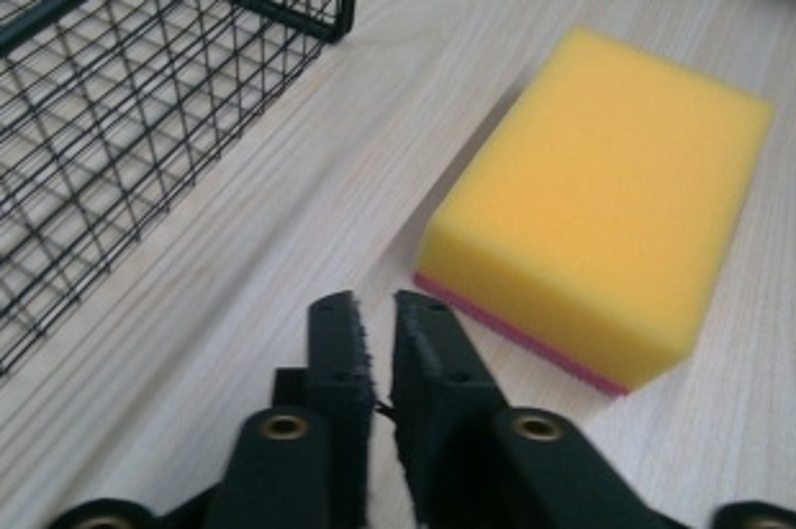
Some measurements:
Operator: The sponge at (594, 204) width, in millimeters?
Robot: Something like 68 millimeters.
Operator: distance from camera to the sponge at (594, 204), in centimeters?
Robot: The depth is 15.0 centimeters.
